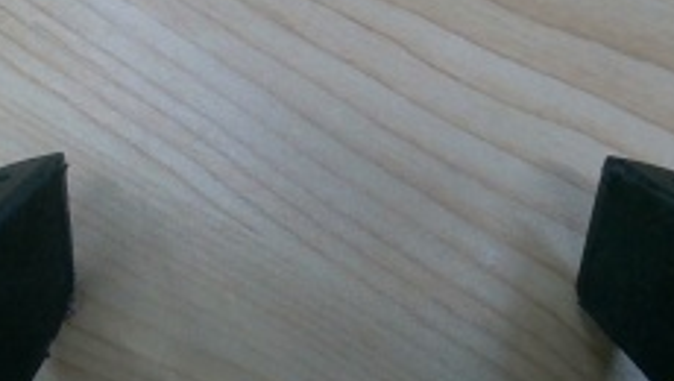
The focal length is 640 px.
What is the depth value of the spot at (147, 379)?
9.5 cm
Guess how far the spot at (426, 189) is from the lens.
11.3 cm
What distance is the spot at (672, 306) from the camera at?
7.9 cm
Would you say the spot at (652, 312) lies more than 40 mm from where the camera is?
yes
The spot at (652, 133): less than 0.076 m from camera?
no
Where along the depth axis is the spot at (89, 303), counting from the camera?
9.9 cm
